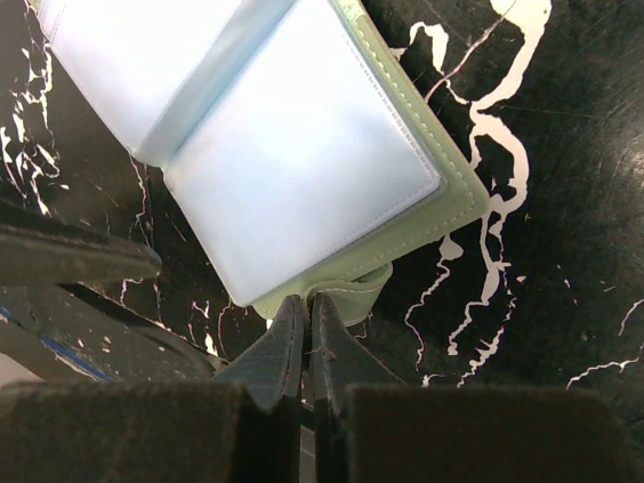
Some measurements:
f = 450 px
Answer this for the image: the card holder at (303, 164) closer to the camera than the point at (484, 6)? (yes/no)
No
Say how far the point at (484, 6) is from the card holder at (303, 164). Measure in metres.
0.060 m
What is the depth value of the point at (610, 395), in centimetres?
13.3 cm
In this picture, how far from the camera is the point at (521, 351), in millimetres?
141 mm
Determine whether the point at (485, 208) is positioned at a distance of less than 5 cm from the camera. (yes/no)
No
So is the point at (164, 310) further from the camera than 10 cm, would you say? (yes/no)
Yes
